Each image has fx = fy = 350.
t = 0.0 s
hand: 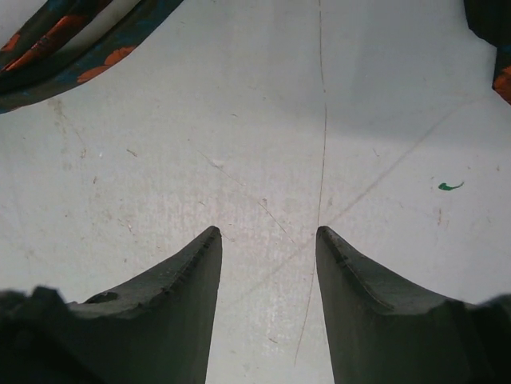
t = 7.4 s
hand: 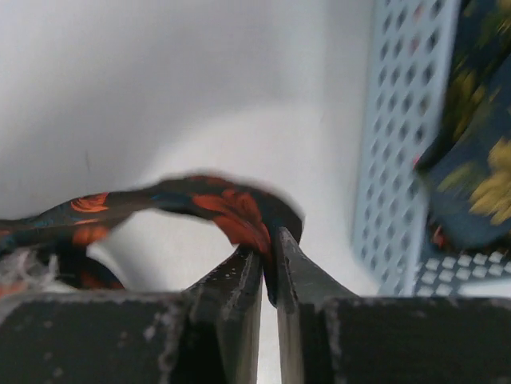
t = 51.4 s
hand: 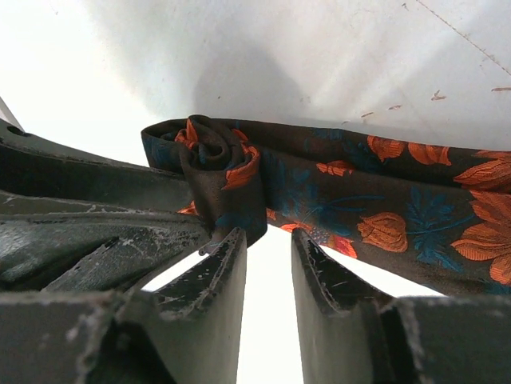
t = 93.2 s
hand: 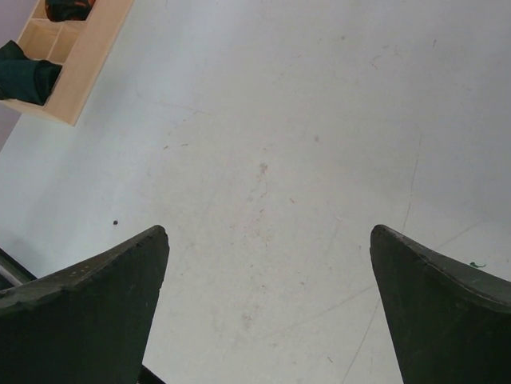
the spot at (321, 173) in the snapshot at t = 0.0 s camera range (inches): 7.7
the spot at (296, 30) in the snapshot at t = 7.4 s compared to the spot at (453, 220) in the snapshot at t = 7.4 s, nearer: spot at (453, 220) in the snapshot at t = 7.4 s
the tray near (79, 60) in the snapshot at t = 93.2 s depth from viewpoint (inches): 21.7
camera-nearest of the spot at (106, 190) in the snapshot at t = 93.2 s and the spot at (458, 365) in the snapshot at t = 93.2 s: spot at (458, 365) in the snapshot at t = 93.2 s
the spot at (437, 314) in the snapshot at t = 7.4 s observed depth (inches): 1.3
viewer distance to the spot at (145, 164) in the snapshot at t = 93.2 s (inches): 19.2
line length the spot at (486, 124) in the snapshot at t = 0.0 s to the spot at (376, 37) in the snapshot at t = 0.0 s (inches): 2.8
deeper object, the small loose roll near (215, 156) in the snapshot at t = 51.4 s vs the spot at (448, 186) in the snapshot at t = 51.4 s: small loose roll near (215, 156) in the snapshot at t = 51.4 s
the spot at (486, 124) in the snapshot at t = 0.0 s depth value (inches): 6.6
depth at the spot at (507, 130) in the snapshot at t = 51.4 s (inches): 4.3
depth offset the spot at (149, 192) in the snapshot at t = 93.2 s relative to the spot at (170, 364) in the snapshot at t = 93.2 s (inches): 3.2
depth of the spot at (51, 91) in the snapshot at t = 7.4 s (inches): 7.7
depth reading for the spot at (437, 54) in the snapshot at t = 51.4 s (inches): 4.5
